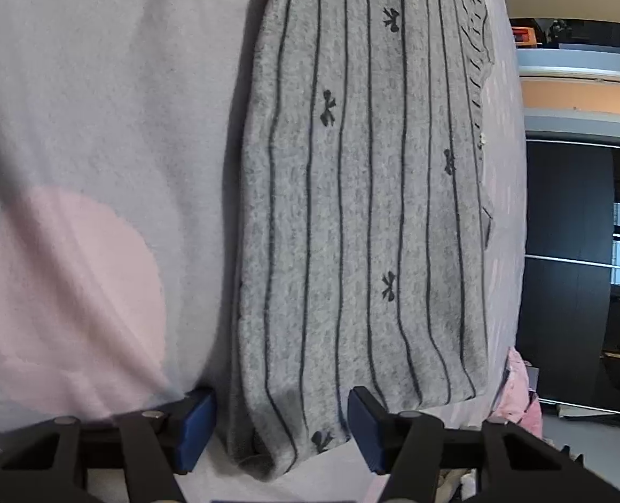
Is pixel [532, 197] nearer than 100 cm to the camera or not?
no
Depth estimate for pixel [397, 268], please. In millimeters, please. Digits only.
224
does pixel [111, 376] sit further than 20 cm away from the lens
no
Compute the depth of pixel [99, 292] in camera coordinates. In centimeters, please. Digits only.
10
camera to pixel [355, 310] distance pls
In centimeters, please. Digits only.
20
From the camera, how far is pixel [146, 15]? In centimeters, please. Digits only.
11
